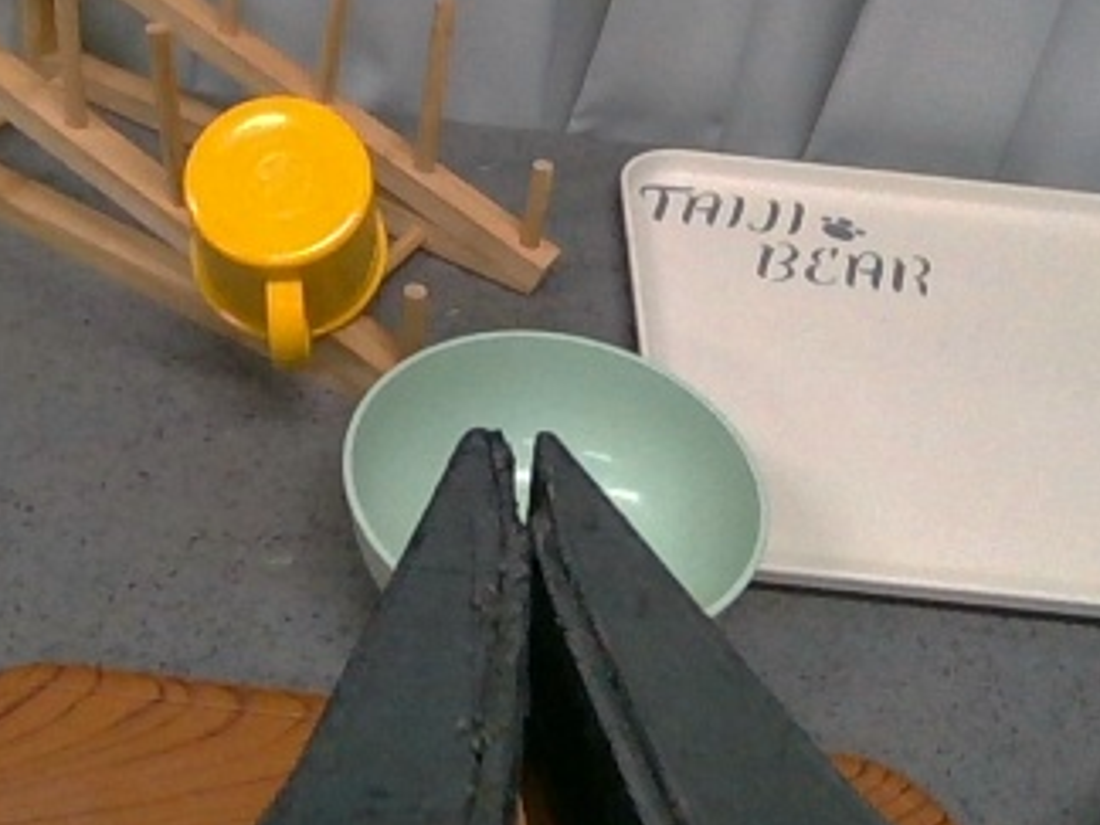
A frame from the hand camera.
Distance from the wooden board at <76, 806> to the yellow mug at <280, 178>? I get 211 millimetres.
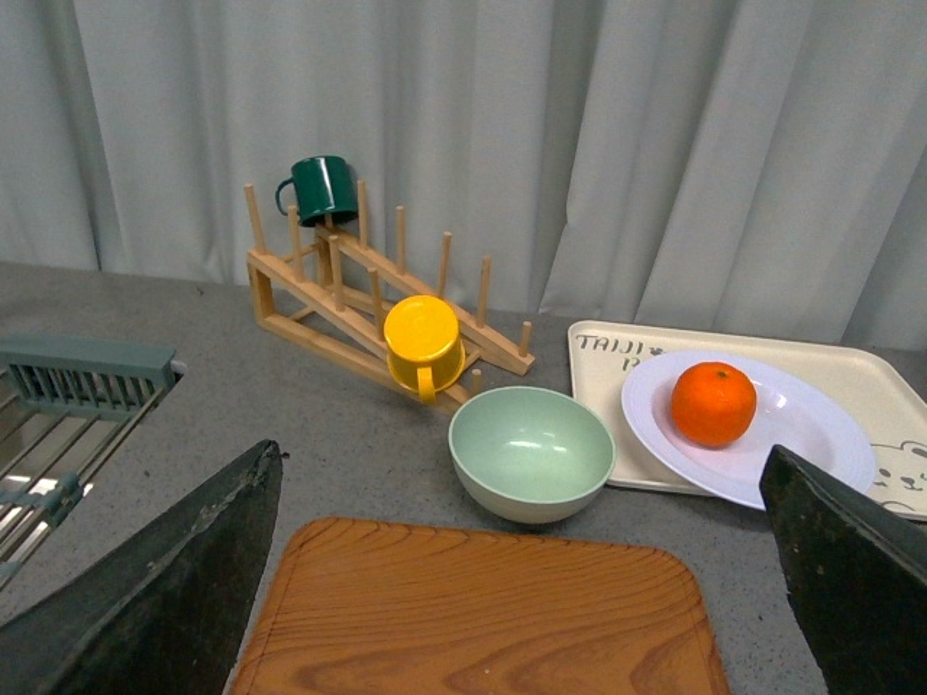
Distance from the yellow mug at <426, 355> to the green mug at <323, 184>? I get 292 millimetres.
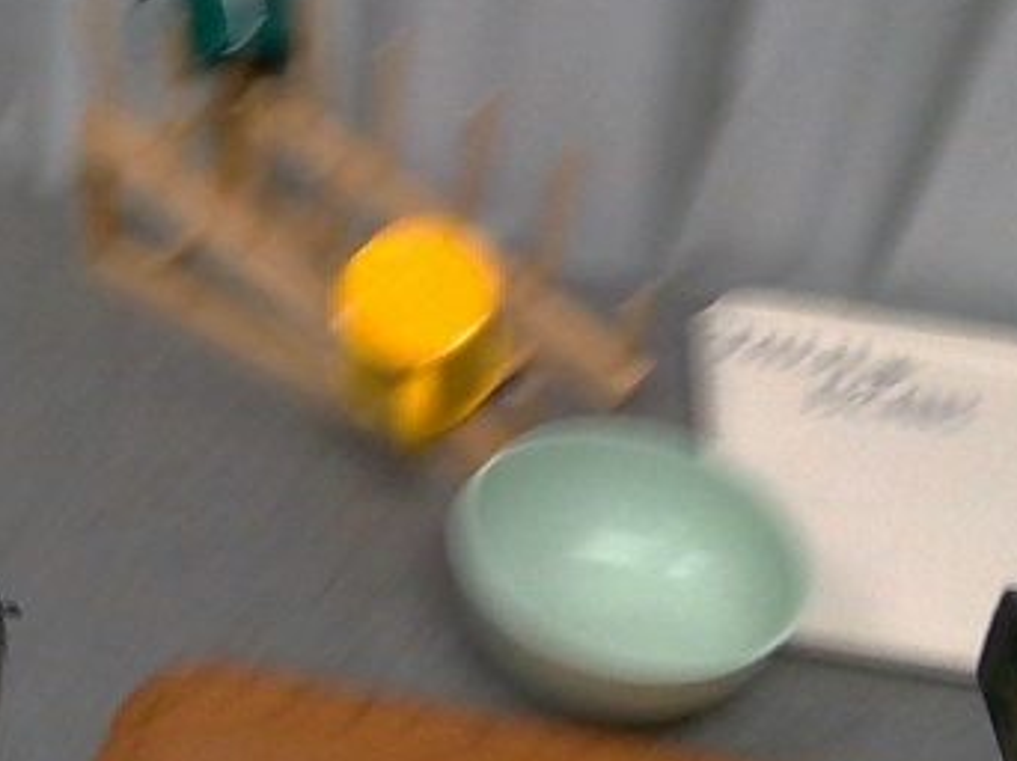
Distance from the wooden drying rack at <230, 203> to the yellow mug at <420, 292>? I get 180 millimetres.
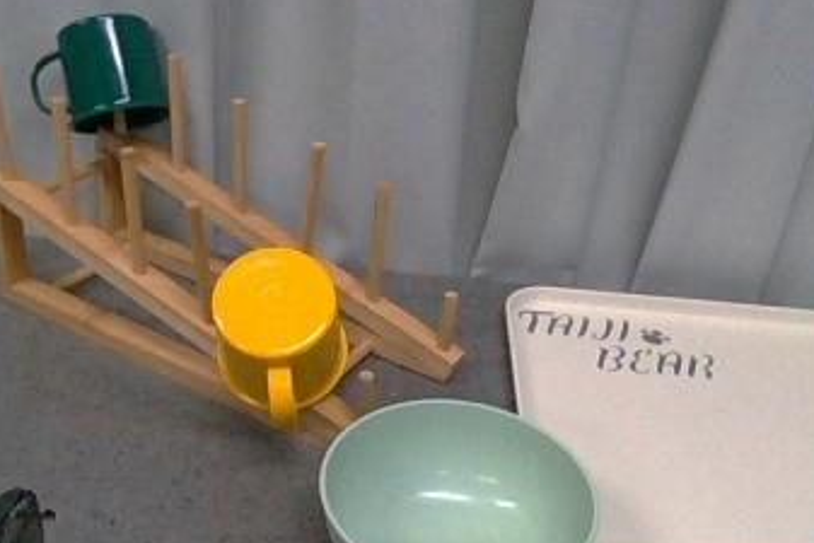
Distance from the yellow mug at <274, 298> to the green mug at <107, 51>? I get 271 millimetres.
